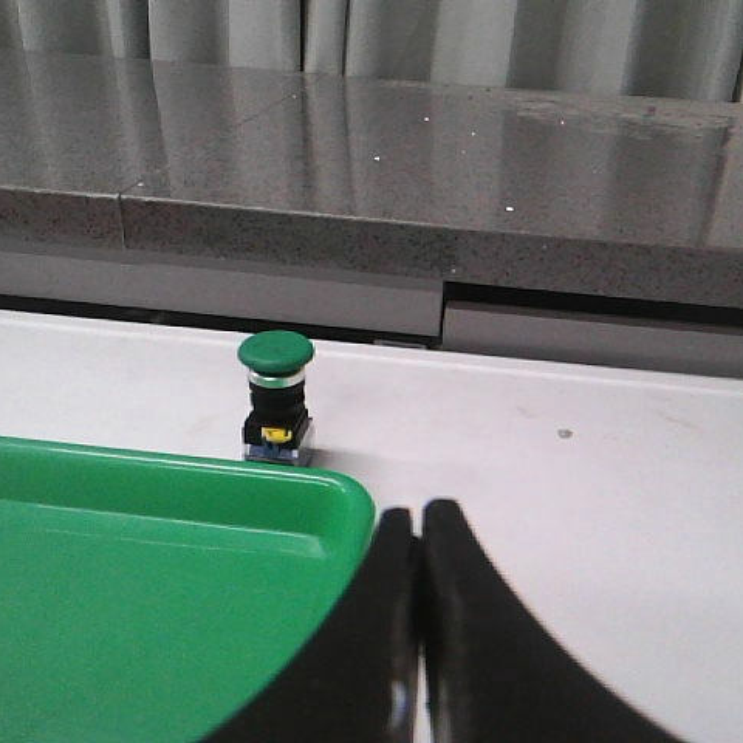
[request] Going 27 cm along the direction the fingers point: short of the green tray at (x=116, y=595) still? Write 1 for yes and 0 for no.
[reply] 0
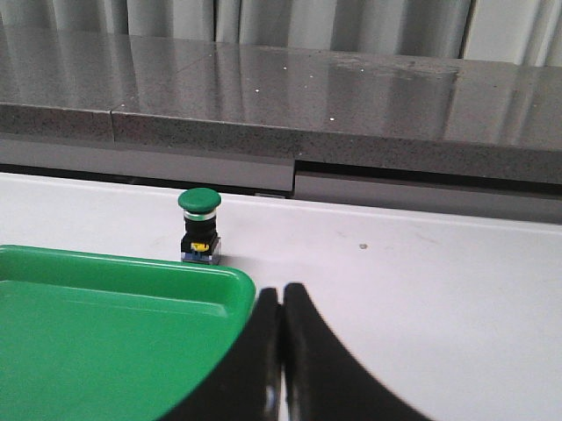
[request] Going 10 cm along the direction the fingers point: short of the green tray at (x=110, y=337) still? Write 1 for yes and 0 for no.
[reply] 1
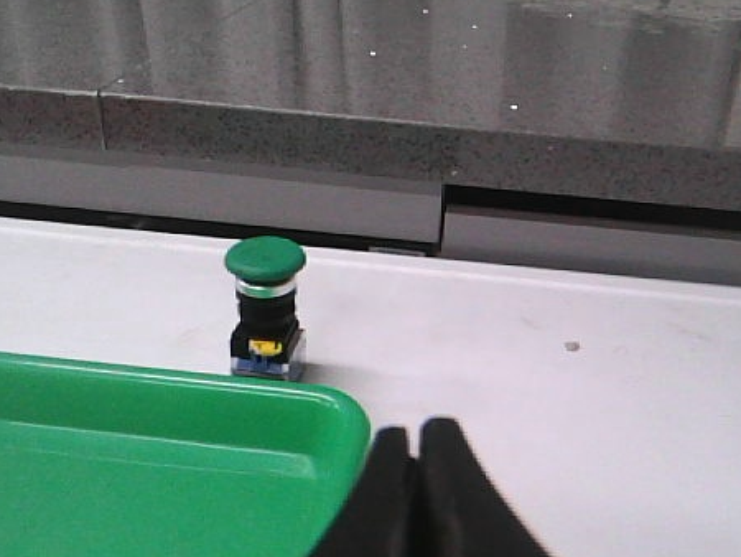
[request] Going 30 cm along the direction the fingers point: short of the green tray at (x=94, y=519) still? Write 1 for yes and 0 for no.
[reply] 0
